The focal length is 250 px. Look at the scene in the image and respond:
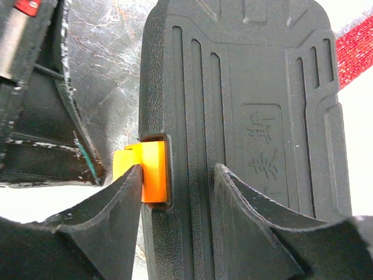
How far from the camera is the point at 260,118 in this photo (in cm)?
16.8

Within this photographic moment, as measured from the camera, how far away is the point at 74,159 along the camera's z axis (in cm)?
16.1

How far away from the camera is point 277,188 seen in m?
0.167

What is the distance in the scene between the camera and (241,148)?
0.162 m

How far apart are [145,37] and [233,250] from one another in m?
0.133

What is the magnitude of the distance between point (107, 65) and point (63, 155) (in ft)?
0.291

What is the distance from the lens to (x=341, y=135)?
18.3 centimetres

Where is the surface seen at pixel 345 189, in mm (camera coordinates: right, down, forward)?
(113, 35, 179)

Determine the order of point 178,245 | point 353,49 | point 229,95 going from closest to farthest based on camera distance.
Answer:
1. point 178,245
2. point 229,95
3. point 353,49

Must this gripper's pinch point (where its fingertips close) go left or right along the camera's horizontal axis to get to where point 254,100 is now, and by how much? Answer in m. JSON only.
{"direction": "right", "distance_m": 0.049}

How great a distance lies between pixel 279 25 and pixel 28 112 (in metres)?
0.168

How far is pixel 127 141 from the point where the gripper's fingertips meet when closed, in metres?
0.071

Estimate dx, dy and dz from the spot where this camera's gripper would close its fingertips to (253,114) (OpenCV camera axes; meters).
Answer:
(0.049, -0.035, 0.018)

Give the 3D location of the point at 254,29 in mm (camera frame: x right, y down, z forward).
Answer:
(46, -75, 172)

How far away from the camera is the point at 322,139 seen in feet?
0.587

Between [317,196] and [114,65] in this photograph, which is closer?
[317,196]

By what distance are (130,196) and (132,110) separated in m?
0.115

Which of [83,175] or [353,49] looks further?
[353,49]

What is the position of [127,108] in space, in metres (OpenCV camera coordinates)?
(-0.048, -0.026, 0.206)

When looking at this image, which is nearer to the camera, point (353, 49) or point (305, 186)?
point (305, 186)

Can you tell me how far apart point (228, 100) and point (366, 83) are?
0.200 metres

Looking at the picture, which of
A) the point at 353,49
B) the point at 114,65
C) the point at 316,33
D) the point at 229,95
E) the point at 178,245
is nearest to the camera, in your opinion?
the point at 178,245

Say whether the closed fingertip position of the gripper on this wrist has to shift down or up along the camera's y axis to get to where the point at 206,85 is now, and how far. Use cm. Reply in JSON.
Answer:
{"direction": "up", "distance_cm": 5.2}

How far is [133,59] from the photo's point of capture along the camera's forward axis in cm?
21.1

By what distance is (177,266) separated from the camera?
14.1 centimetres

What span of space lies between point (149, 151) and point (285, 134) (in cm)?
9.3

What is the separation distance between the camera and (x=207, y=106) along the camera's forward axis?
0.519 ft
